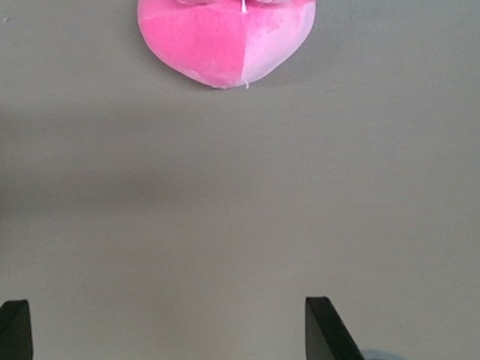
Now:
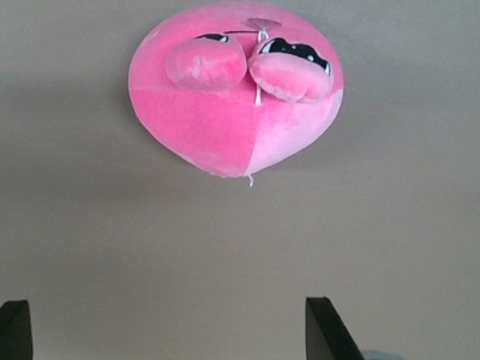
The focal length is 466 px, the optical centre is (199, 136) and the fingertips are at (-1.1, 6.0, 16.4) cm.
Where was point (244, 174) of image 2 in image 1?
[240, 79]
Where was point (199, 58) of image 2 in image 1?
out of view
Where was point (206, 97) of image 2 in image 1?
[203, 12]
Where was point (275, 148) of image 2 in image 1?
[262, 50]
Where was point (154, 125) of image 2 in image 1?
[162, 47]
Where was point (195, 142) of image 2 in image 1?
[197, 53]
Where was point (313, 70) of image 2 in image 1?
out of view
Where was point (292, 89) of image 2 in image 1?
out of view
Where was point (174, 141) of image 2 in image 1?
[180, 57]
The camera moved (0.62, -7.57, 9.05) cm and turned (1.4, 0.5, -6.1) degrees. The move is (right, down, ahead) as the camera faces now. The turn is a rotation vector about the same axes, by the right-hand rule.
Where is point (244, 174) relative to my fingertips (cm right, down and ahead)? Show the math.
Same point in image 1: (240, 79)
Lens distortion: small
With the camera's turn undone = (240, 79) rotated by (-1.4, -0.5, 6.1) degrees = (241, 95)
Disparity in y = 95 - 174 = -79 px
Pixels from centre = 95 - 136 = -41 px
Depth = (focal length × move down - pixels from centre × move ahead) / disparity = (466 × (-7.57) - (-41) × 9.05) / (-79) = (-3527.62 - (-371.05)) / (-79) = -3156.57 / (-79) = 40.0 cm
Right of the camera = (x - centre x) × depth / focal length = (244 - 199) × 40.0 / 466 = 3.9 cm
Down from the camera = (y - centre y) × depth / focal length = (174 - 136) × 40.0 / 466 = 3.3 cm
Offset = (right, down, depth) - fingertips = (3.9, 3.3, 40.0) - (-1.1, 6.0, 16.4) = (5.0, -2.7, 23.6) cm
Between the fingers? no
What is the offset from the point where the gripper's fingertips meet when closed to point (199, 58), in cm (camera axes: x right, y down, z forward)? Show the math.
Same point in image 1: out of view, so can't triangulate
Depth ≈ 28.3 cm
Right of the camera = (x - centre x) × depth / focal length = (199 - 199) × 28.3 / 466 = 0.0 cm
Down from the camera = (y - centre y) × depth / focal length = (58 - 136) × 28.3 / 466 = -4.7 cm
Offset = (right, down, depth) - fingertips = (0.0, -4.7, 28.3) - (-1.1, 6.0, 16.4) = (1.1, -10.7, 11.9) cm
Between the fingers? no
